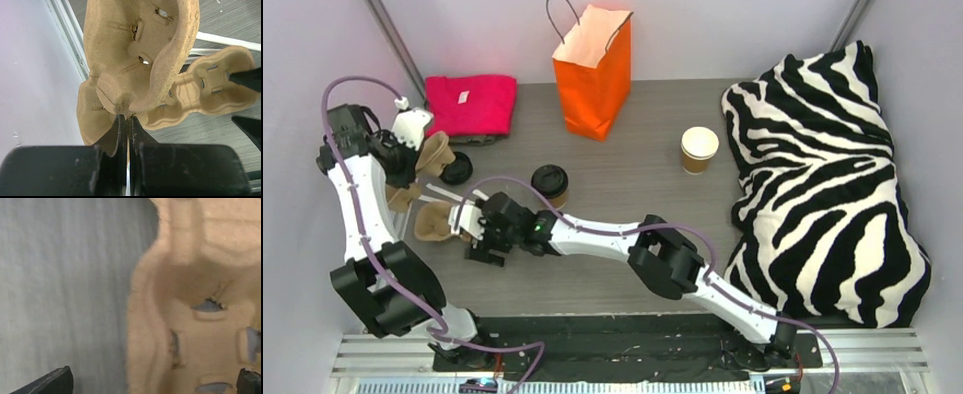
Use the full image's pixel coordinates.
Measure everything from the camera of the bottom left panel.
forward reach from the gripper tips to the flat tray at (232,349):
30 mm
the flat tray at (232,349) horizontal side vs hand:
Right
